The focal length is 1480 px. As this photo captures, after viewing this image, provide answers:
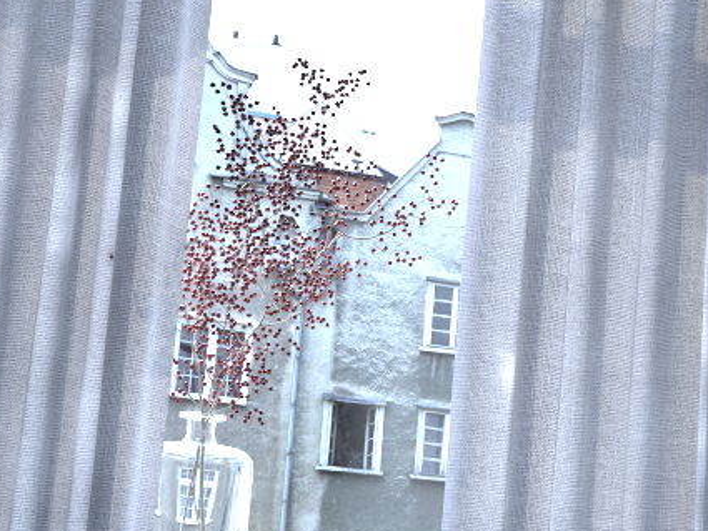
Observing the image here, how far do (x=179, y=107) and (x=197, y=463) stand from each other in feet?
1.79

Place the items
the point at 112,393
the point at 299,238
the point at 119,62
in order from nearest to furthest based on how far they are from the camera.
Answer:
the point at 112,393, the point at 119,62, the point at 299,238

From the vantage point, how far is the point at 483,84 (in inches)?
95.1

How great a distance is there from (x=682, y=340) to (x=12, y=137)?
41.8 inches

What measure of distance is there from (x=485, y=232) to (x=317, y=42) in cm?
62

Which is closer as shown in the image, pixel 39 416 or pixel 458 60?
pixel 39 416

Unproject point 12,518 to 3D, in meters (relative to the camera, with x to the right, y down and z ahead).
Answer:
(-0.48, 0.36, 2.11)

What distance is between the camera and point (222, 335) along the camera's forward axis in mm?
2396

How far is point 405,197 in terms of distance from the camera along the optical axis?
2.75 m

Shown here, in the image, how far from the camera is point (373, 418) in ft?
8.70

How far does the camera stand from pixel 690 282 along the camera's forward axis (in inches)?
92.6

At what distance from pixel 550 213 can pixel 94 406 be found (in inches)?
29.8

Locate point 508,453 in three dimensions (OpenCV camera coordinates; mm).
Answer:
(240, 292, 2280)

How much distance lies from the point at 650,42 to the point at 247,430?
0.95 meters

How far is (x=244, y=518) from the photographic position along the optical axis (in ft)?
7.77

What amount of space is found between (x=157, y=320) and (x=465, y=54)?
36.4 inches

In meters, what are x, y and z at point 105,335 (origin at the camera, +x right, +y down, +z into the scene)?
(-0.36, 0.10, 2.21)

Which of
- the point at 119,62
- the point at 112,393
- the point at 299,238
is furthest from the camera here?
the point at 299,238

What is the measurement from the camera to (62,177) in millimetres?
2233

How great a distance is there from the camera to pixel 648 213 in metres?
2.42

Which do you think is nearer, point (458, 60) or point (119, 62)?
point (119, 62)

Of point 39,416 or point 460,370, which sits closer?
point 39,416

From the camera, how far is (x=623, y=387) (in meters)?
2.31
